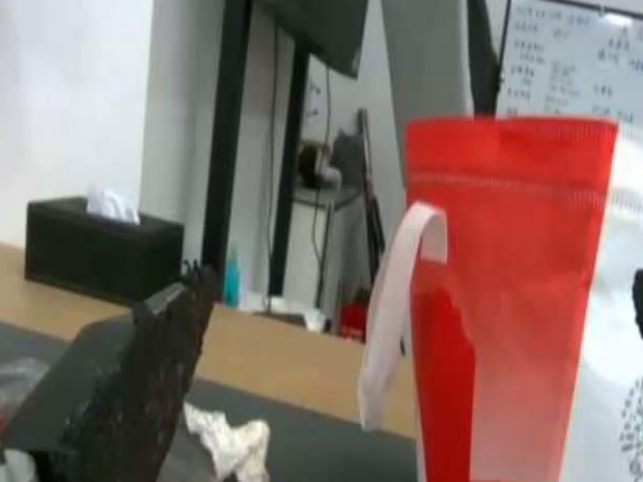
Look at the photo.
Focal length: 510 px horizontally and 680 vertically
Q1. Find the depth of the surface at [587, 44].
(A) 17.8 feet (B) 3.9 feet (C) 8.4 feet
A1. C

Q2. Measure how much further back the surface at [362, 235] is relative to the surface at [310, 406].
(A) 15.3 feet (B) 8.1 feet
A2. B

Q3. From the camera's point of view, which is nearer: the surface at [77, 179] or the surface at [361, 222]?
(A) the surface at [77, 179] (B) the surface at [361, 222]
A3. A

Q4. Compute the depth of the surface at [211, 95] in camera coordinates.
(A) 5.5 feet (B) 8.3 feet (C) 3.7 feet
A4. C

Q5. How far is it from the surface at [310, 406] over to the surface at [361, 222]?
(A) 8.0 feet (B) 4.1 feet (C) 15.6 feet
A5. A

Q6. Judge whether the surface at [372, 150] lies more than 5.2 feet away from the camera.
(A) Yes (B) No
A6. A

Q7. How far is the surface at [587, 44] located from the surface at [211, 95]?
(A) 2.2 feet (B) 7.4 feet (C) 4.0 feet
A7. B

